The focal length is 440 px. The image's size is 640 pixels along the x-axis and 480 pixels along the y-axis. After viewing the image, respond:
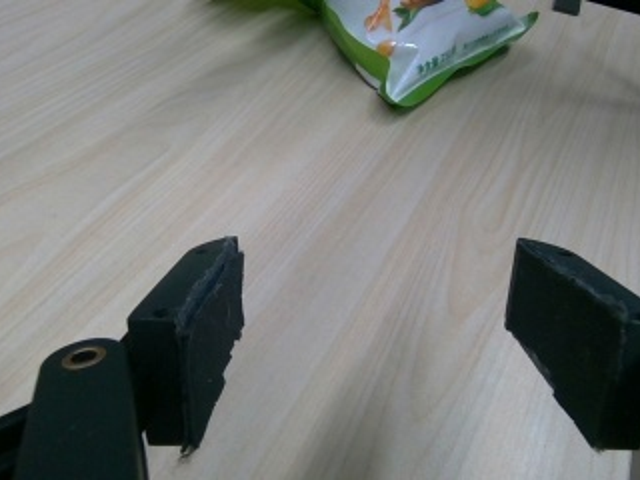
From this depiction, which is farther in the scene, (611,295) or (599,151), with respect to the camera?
(599,151)

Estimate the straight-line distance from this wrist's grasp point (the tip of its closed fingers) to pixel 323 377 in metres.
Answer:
0.060

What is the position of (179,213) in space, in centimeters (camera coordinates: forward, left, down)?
(20.0, 6.4, -1.2)

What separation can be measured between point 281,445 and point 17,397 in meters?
0.090

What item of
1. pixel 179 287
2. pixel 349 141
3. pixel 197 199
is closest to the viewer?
pixel 179 287

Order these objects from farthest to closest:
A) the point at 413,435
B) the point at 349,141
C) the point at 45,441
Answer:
the point at 349,141 > the point at 413,435 > the point at 45,441

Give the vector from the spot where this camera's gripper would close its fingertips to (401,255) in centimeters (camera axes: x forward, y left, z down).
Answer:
(7.6, -2.1, -0.1)

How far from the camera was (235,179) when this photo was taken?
0.214m

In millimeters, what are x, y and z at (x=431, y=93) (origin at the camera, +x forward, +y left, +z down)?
(252, -65, -86)

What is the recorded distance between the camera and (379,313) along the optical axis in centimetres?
17.1

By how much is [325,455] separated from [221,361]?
7.5cm

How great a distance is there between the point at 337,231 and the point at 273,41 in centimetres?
16.9

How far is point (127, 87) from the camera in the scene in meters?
0.257

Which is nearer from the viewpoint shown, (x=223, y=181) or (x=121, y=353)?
(x=121, y=353)

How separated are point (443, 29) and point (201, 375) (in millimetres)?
244

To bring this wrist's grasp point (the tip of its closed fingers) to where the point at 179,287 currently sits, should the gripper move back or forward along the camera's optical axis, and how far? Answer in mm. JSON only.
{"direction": "back", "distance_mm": 35}

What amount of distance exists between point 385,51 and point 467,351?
17.3cm

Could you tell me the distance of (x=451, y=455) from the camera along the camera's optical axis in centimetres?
14.0

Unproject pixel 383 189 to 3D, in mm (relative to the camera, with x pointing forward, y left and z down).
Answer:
(213, -31, -25)

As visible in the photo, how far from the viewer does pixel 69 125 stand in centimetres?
23.4

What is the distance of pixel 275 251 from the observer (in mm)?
188

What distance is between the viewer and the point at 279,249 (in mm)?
189

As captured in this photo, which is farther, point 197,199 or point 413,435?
point 197,199

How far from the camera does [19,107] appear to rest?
0.793 ft

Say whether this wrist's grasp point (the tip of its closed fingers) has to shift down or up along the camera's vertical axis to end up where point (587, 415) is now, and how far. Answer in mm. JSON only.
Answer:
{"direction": "down", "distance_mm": 23}

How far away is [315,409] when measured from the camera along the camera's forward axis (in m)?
0.148

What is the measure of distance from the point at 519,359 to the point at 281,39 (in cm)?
24.9
